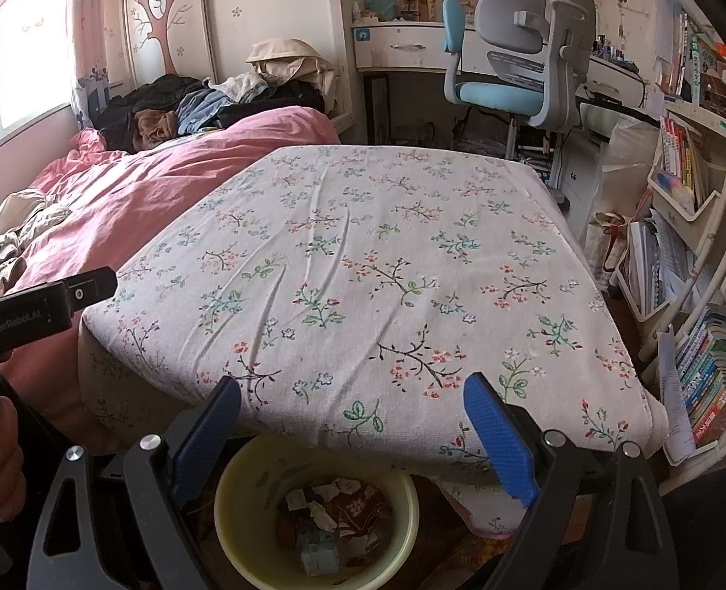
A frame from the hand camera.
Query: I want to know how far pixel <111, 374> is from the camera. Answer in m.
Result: 0.250 metres
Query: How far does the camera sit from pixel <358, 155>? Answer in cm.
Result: 47.6 centimetres
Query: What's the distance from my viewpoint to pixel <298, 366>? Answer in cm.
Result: 17.5 centimetres
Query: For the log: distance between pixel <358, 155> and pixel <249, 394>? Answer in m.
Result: 0.433 metres
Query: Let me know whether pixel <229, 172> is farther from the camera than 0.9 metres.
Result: No
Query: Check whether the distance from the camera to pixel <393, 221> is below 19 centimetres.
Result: No
